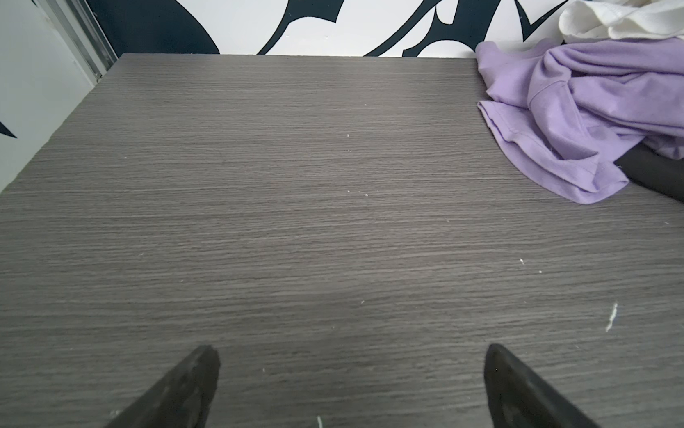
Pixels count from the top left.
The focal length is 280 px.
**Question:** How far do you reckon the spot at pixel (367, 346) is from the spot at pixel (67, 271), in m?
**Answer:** 0.197

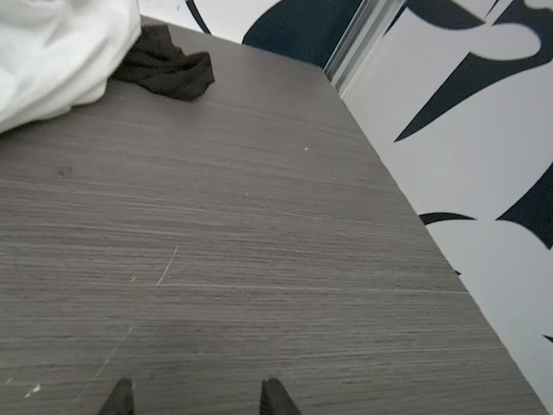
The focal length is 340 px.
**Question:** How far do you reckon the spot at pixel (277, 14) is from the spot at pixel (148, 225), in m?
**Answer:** 0.365

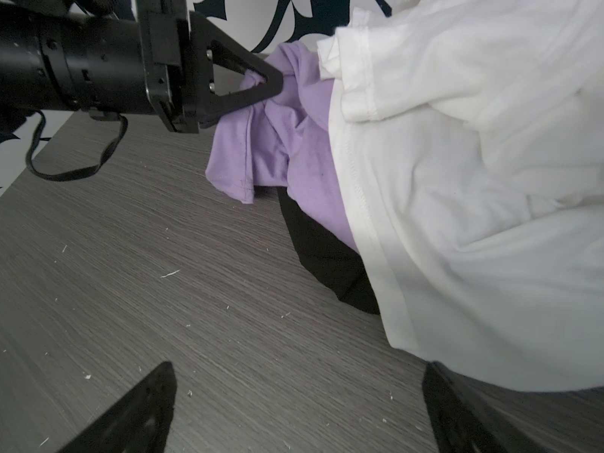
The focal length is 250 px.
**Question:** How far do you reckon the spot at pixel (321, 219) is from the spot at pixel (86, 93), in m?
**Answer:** 0.171

